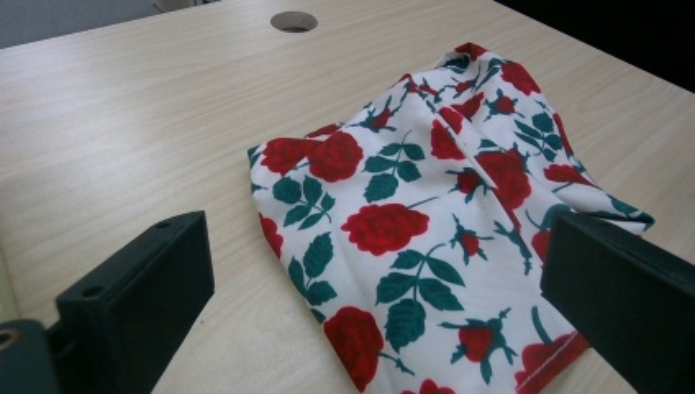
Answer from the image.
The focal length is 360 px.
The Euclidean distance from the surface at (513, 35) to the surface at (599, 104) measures 12.9 cm.
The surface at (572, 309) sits 8.0 cm from the camera.
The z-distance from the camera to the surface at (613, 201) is 16.8 cm.
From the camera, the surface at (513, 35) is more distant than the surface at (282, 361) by 23.1 cm.
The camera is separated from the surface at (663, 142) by 29.5 cm.
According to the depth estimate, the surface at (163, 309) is 7.0 cm from the camera.
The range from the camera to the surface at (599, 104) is 32.3 cm.
